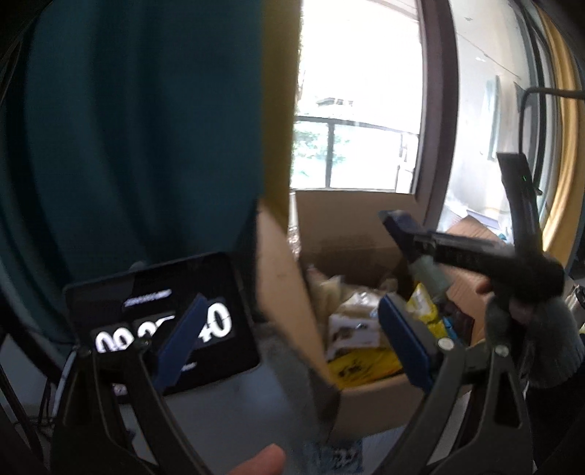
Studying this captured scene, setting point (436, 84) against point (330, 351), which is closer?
point (330, 351)

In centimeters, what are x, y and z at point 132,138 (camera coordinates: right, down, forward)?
(-16.9, -10.6, 18.1)

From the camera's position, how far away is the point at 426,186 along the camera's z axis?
0.413 metres

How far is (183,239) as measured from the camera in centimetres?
26.1

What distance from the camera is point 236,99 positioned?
0.195 metres

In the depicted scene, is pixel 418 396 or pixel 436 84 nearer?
pixel 418 396

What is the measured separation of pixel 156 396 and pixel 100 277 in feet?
0.796

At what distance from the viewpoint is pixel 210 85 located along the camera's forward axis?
17.7cm

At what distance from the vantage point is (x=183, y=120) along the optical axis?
18.8 centimetres

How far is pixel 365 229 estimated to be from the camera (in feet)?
1.246

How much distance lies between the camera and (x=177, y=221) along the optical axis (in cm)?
24.9

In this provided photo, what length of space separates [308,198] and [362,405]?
325 mm

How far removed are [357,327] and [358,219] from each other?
0.216 meters

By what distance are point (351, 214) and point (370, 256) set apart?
8.2 centimetres

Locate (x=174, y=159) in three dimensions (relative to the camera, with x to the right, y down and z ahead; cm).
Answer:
(-12.4, -8.3, 20.8)

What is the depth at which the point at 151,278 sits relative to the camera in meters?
0.230

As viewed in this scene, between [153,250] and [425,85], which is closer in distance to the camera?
[153,250]
